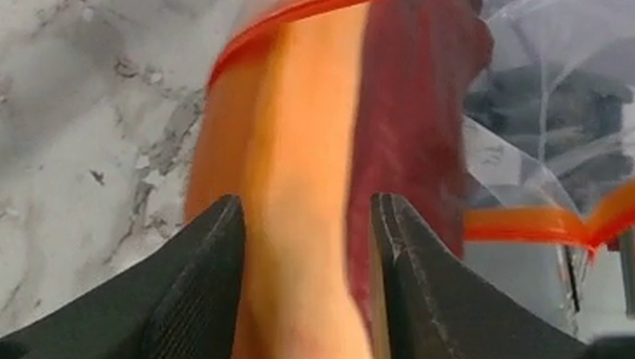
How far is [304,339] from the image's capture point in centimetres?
12.9

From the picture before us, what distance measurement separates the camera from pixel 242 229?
13.3cm

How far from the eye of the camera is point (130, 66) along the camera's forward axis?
319 mm

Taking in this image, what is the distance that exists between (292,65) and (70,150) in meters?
0.17

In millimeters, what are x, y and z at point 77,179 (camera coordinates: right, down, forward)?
(-94, 0, 297)

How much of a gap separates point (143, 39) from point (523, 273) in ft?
1.98

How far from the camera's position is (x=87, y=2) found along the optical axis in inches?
11.70

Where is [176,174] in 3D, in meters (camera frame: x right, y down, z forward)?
(-0.064, -0.003, 0.346)

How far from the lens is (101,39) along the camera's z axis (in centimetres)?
30.4

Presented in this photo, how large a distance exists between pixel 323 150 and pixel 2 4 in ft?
0.57

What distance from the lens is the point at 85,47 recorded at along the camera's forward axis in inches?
11.70

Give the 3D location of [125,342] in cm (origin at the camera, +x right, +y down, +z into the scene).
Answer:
(-2.0, 1.7, 7.9)

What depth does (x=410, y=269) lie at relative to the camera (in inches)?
4.03

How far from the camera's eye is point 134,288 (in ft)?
0.32

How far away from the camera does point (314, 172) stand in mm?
142

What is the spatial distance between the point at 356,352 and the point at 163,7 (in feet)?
0.80

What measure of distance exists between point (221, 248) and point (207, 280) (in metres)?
0.01

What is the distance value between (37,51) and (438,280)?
22.4 cm
